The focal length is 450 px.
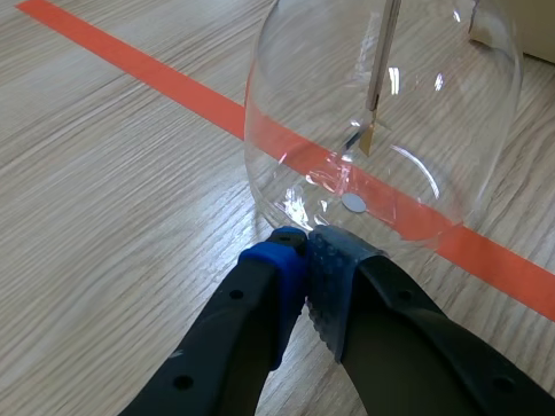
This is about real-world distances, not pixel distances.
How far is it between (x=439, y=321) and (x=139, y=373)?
0.113 m

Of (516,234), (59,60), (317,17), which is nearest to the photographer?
(317,17)

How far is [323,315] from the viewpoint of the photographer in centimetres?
11.7

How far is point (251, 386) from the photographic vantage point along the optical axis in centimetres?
8.5

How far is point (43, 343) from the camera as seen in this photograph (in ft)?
0.528

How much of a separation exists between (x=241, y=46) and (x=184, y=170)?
111 mm

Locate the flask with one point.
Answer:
(383,116)

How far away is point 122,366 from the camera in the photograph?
0.155 meters

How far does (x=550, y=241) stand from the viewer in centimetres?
18.5

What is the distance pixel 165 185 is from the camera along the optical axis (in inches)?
8.28

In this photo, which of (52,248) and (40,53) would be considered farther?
(40,53)

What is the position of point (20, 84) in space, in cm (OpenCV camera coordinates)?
(-15.3, -7.4, 26.7)

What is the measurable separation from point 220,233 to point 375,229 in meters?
0.064

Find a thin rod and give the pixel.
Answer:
[388, 34]

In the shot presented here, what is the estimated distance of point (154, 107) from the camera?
0.816 feet

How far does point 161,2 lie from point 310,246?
276 millimetres

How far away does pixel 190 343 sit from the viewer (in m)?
0.073

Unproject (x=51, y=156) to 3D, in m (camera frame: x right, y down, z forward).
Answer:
(-0.114, -0.026, 0.226)

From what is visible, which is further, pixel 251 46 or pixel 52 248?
pixel 251 46
